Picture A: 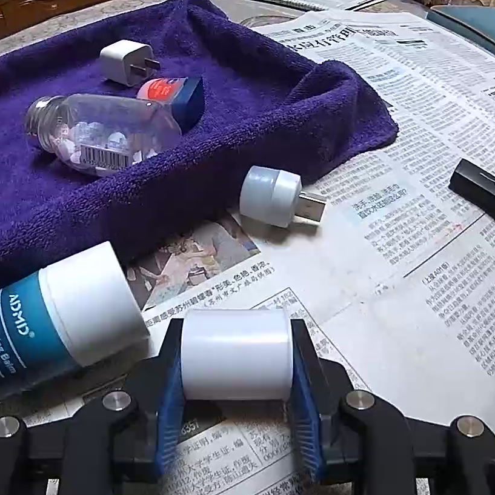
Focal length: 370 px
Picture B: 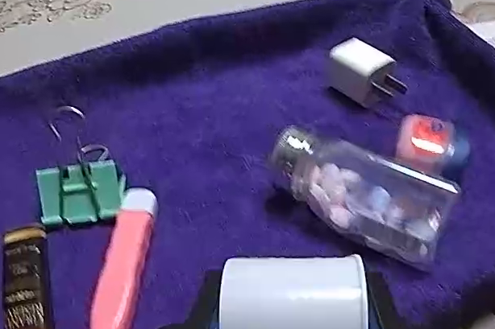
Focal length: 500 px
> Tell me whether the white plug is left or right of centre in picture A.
Left.
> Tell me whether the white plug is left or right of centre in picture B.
Right.
